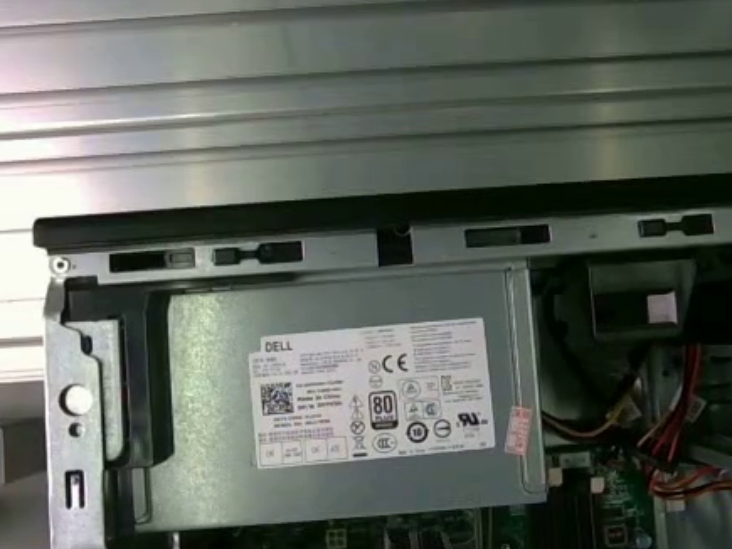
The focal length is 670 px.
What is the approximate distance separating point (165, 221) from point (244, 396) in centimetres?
6.1

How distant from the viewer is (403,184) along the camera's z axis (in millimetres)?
384

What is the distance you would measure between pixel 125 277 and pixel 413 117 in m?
0.23

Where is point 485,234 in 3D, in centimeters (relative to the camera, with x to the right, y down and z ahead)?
(3.8, -1.2, 21.2)

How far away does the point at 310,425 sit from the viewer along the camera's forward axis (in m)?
0.21

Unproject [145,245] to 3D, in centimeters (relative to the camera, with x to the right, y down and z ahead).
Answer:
(-6.9, -0.9, 20.9)

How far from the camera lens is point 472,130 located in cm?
38.7

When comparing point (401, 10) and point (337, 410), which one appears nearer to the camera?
point (337, 410)

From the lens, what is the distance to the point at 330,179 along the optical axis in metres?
0.38

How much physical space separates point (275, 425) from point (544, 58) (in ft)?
0.93

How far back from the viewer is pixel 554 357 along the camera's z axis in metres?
0.36

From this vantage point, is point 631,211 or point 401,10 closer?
point 631,211

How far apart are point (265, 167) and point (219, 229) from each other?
0.18 m

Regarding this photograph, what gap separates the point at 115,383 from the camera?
7.96 inches

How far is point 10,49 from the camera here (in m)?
0.39

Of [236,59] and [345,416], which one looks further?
[236,59]

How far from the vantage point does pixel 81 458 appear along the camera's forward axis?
0.650 ft
